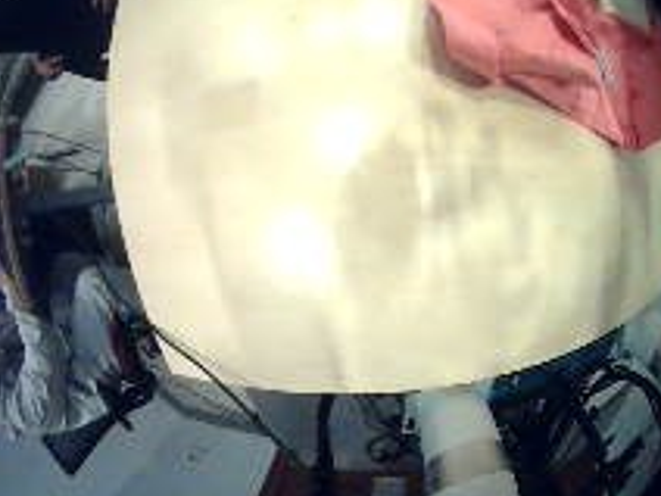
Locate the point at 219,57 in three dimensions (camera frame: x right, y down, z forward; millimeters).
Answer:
(-114, -205, 185)

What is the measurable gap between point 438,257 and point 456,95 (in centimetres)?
15.1

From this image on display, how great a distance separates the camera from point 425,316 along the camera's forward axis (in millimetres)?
228

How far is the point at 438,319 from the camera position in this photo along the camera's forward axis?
0.227m

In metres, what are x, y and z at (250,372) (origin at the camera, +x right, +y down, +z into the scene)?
(-0.103, 0.169, 0.279)

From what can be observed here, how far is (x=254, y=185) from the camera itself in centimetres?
21.7

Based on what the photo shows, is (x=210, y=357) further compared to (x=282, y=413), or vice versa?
(x=282, y=413)

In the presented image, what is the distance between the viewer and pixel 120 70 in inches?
7.71

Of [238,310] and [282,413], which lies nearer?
[238,310]

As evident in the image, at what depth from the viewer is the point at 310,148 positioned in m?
0.202

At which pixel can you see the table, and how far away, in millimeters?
(303,170), 207 millimeters

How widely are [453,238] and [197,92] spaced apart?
0.304m

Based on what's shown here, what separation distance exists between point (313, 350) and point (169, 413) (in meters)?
2.128

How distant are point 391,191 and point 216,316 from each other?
0.246m

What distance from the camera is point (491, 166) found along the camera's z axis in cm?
18.5

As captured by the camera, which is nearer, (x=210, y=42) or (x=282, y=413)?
(x=210, y=42)

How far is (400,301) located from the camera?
227 millimetres

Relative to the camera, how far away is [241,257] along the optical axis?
0.781 feet
